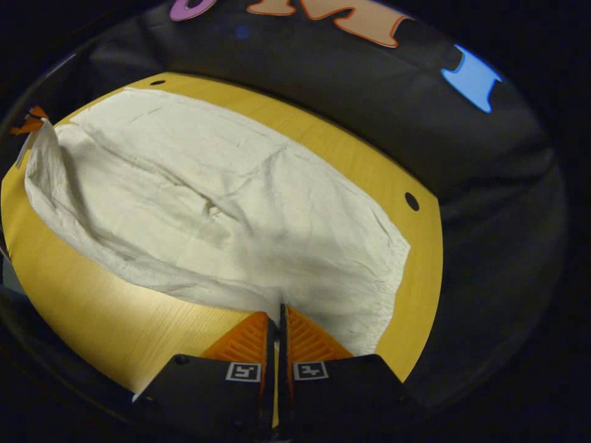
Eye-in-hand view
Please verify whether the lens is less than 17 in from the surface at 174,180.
Yes

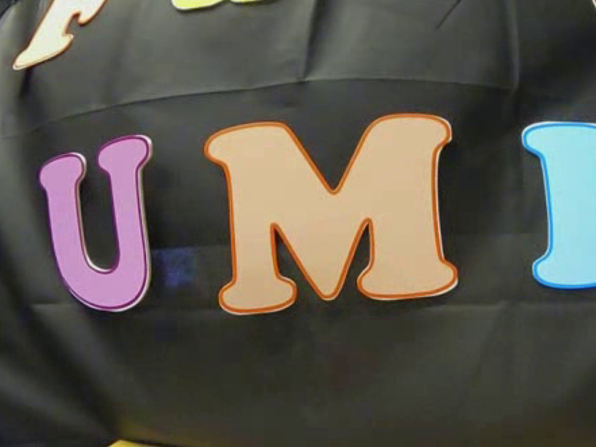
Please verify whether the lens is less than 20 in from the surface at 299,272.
No

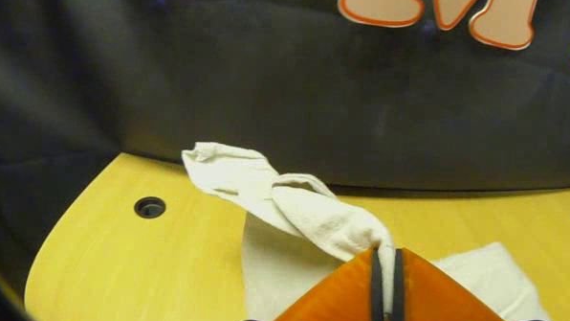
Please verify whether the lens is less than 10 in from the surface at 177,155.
No

